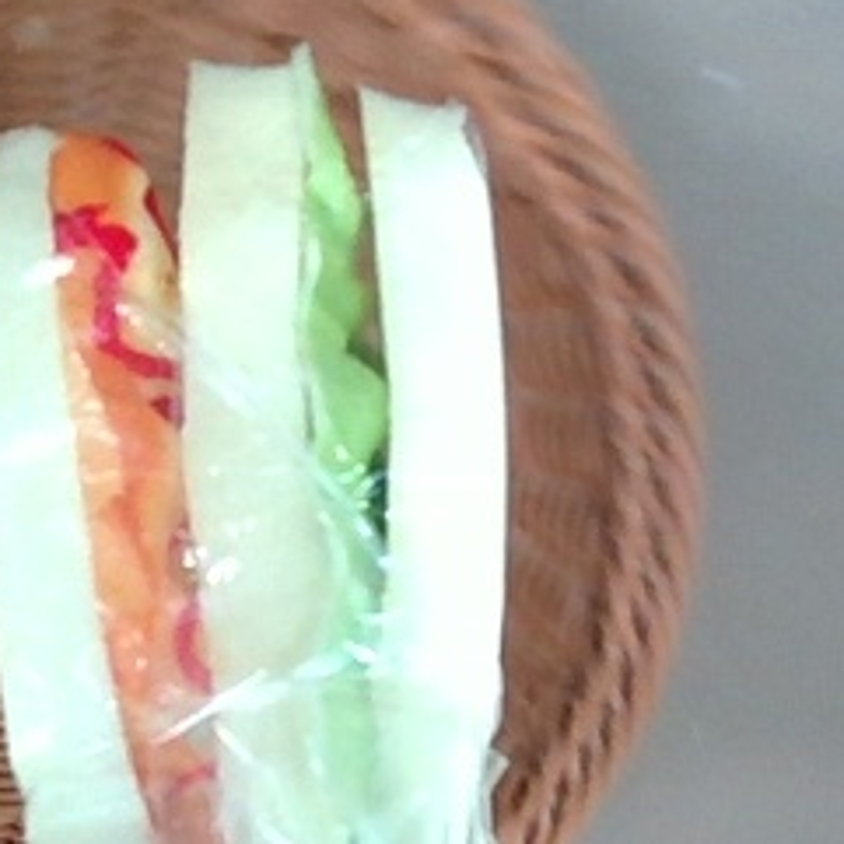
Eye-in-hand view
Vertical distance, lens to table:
30.2 centimeters
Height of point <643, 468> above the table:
6.0 centimeters
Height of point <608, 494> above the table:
5.4 centimeters
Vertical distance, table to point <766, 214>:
0.0 centimeters
